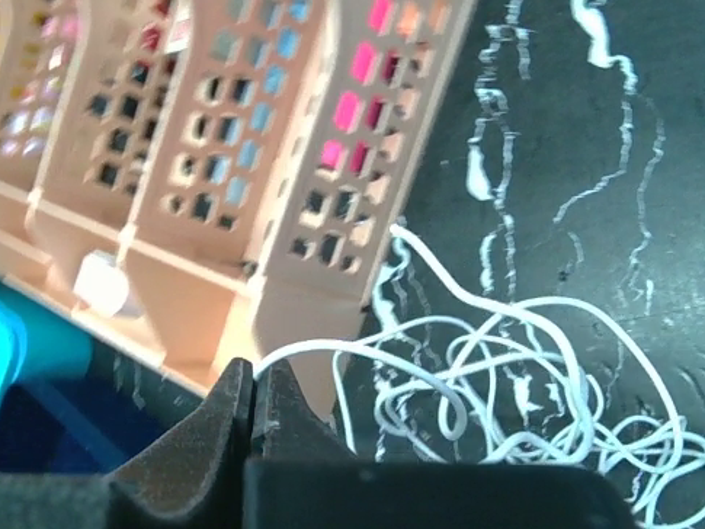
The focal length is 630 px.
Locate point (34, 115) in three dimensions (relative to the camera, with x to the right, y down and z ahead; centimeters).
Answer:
(-20.6, -9.6, 39.3)

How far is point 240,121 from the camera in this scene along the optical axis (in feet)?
1.059

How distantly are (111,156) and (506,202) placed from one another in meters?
0.219

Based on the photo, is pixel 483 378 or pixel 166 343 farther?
pixel 166 343

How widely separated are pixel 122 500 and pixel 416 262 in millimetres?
276

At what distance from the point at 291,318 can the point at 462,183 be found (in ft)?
0.347

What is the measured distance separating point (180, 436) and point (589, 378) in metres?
0.213

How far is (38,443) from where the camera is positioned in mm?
393

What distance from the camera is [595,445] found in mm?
258

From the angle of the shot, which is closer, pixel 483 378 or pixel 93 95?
pixel 483 378

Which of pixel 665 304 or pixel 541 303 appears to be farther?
pixel 541 303

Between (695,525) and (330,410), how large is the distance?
158 millimetres

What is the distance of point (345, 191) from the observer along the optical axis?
0.986ft

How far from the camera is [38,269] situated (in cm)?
41.7

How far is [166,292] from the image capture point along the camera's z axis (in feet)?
1.008

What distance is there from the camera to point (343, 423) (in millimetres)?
312

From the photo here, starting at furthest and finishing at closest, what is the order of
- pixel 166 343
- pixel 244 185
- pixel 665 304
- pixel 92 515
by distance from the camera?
pixel 244 185, pixel 166 343, pixel 665 304, pixel 92 515

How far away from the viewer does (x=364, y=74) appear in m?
0.270

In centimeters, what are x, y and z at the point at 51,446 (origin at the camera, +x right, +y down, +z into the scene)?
(-20.4, 12.4, 40.3)

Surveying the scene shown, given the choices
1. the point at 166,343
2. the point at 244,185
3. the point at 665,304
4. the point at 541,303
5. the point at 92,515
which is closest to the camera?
the point at 92,515

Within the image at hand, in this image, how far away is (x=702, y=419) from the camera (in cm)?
24.3

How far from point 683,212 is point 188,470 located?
239 millimetres

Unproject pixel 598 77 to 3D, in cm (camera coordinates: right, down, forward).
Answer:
(10.3, -7.9, 28.3)
